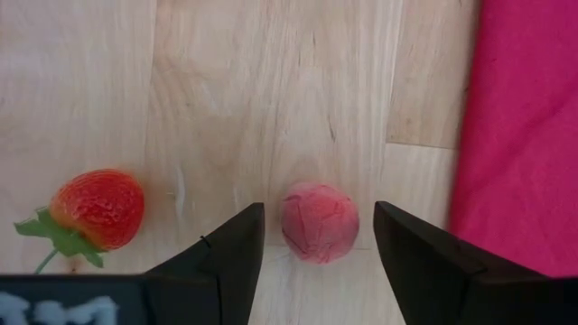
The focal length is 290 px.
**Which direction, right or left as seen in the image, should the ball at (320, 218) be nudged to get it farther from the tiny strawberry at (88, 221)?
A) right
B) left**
A)

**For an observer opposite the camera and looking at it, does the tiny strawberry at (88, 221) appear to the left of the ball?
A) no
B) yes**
A)

